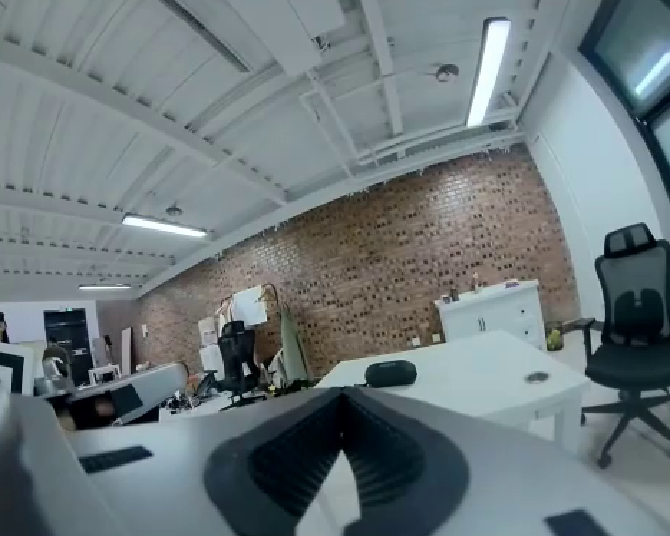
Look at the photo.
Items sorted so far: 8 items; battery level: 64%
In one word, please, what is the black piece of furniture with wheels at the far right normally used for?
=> Sitting
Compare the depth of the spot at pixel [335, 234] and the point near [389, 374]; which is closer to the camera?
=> point near [389, 374]
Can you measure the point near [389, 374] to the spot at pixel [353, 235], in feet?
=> 7.6
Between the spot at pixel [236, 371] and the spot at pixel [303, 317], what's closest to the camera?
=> spot at pixel [236, 371]
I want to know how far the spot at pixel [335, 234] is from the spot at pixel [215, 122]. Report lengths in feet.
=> 6.2
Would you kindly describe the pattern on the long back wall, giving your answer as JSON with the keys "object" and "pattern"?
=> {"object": "back wall", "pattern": "brick with scattered dark marks"}
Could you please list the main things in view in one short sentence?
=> I can see office chairs, a white table, a white cabinet, a clothes rack, a brick wall and ceiling lights.
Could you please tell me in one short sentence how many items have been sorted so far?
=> So far, 8 items have been sorted.
